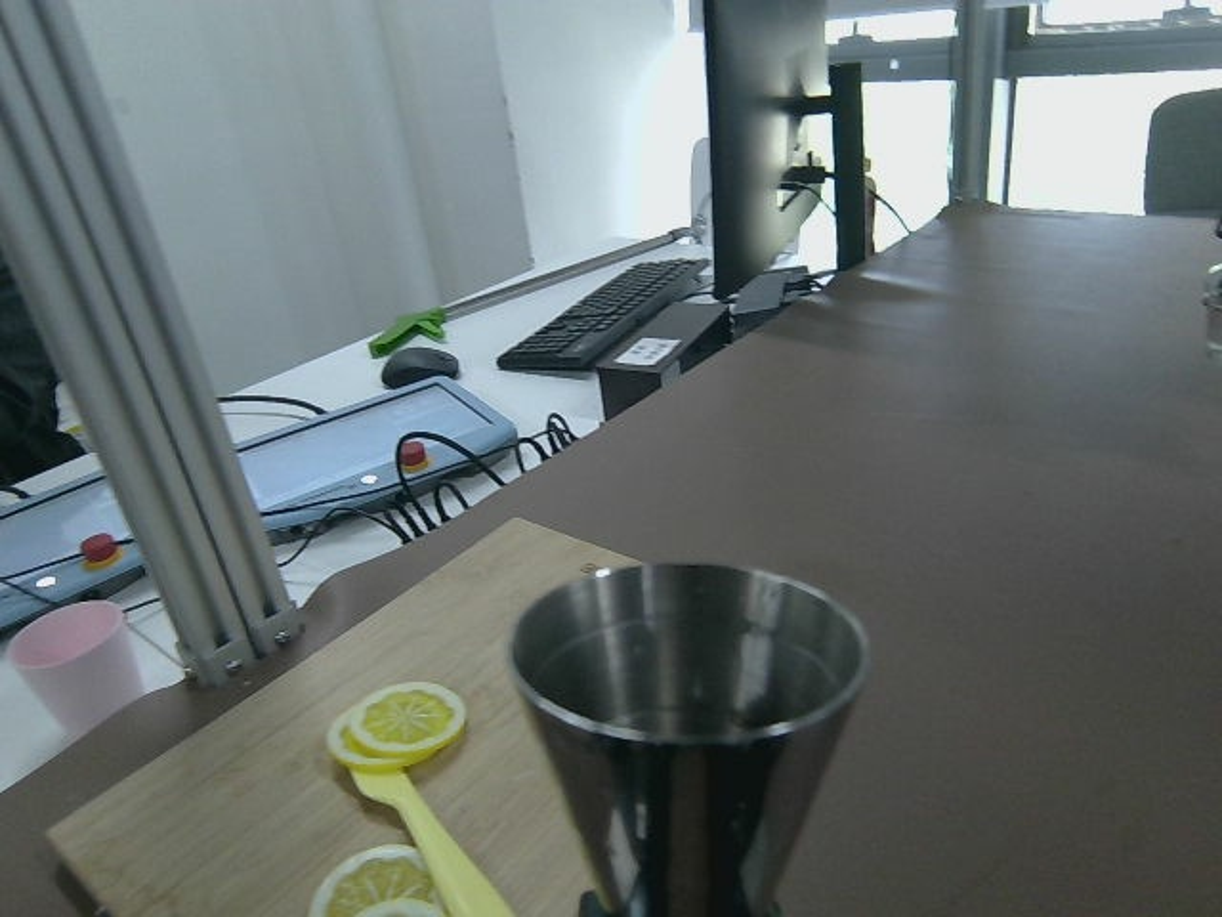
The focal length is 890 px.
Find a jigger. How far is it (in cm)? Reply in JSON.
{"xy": [690, 692], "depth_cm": 14.4}
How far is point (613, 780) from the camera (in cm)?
10.6
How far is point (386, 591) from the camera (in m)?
0.527
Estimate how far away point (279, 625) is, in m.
0.494
